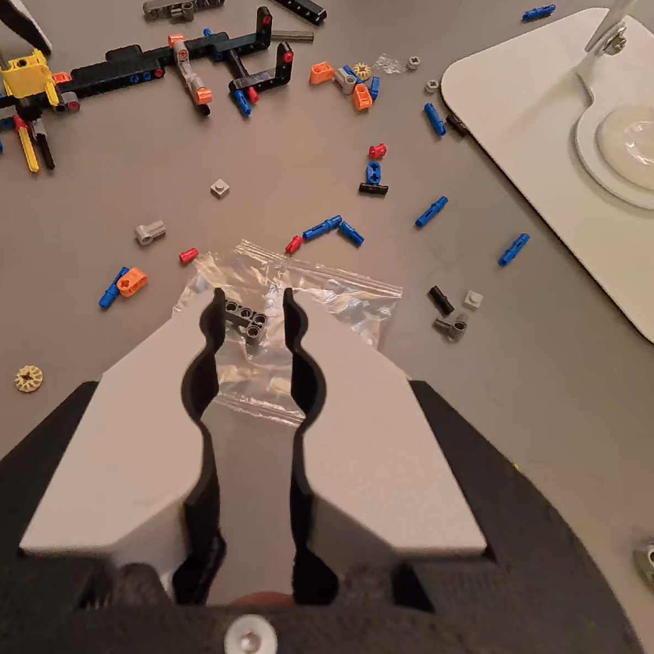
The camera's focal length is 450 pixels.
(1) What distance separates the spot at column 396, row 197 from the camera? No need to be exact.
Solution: The distance between the lens and the spot at column 396, row 197 is 27 centimetres.
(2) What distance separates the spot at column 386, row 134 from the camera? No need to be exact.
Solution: The distance between the lens and the spot at column 386, row 134 is 29 centimetres.
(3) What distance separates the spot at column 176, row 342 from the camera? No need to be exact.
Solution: The distance between the lens and the spot at column 176, row 342 is 10 centimetres.
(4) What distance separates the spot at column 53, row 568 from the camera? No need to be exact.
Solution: The distance between the lens and the spot at column 53, row 568 is 5 centimetres.
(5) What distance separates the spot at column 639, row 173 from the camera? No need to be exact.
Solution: The distance between the lens and the spot at column 639, row 173 is 30 centimetres.
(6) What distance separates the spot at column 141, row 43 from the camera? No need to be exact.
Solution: The distance between the lens and the spot at column 141, row 43 is 28 centimetres.
